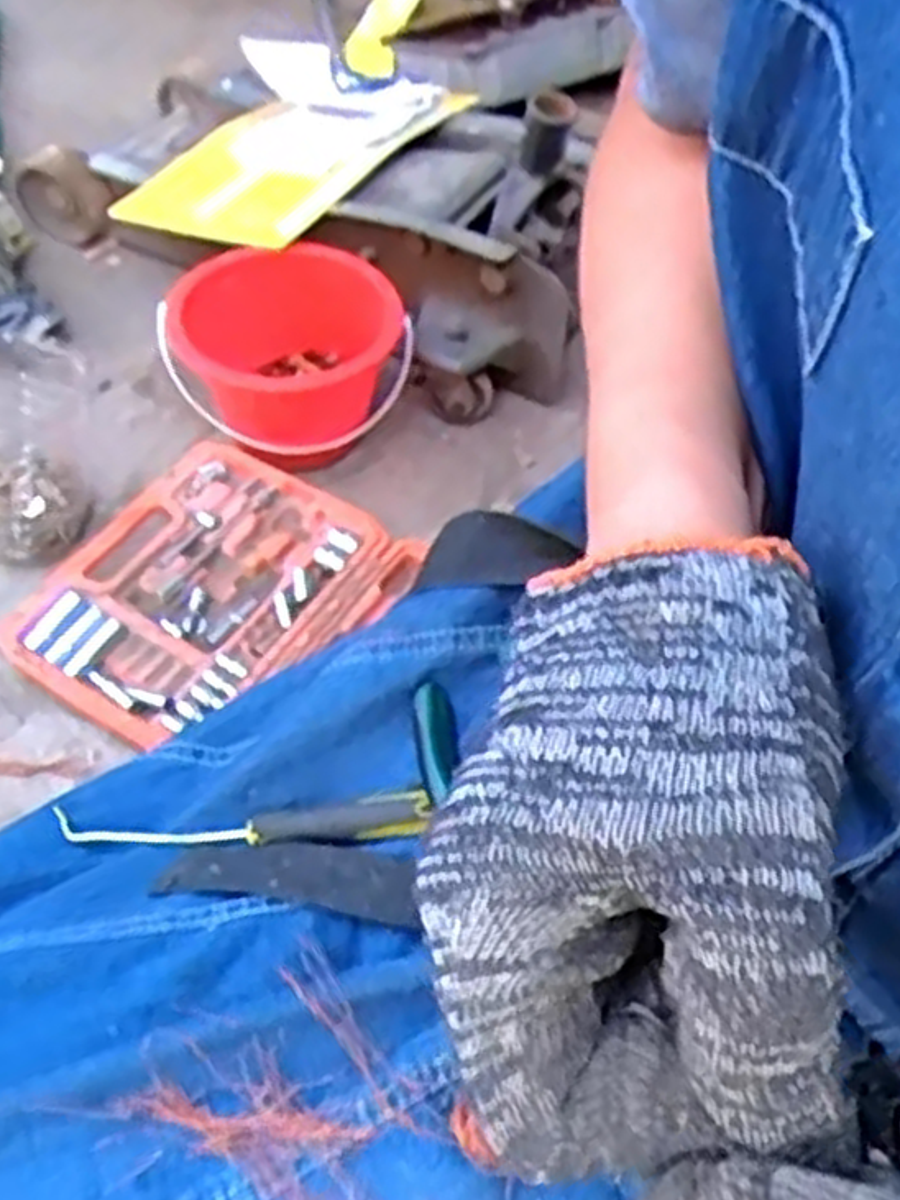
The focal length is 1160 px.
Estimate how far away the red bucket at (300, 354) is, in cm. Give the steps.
Edge pixels: (160, 350), (412, 350)
Actual size ≈ 21.0 cm
Size in the image = 412 - 160 = 252 px
Distance from the camera = focal length · actual size / size in the image = 1160 · 21.0 / 252 = 96.7 cm
